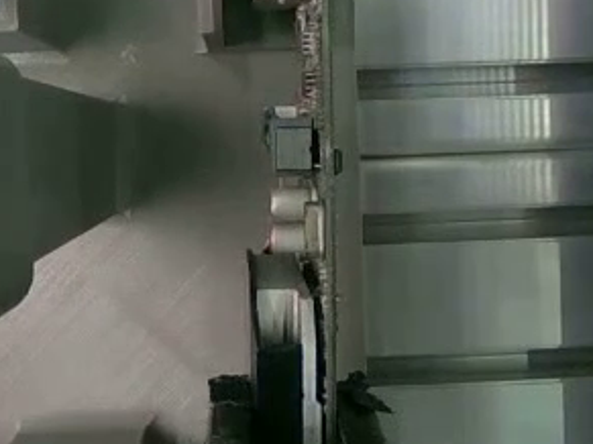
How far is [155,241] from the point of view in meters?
0.217

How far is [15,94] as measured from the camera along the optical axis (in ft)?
0.281

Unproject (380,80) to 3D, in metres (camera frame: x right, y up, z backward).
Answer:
(0.023, 0.039, -0.221)

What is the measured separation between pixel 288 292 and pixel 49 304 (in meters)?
0.101

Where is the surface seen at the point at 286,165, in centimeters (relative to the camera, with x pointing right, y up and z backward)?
(-0.2, 1.1, -14.9)

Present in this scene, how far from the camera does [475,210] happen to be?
0.226 metres

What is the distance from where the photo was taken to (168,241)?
217 millimetres

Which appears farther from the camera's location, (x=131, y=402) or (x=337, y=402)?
(x=131, y=402)

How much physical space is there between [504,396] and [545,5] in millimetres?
110

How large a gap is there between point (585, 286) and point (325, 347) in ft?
0.388

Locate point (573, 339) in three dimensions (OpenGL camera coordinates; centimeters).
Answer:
(7.7, -3.2, -23.1)

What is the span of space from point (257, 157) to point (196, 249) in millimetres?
30

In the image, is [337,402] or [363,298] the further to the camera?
[363,298]

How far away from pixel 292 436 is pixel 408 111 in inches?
4.41

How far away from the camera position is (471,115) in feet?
0.732

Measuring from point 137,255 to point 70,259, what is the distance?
0.018 metres

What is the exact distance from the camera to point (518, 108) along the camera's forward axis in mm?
224

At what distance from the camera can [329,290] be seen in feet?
0.463

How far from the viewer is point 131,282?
0.715 feet

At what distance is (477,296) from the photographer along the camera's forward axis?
0.229 metres
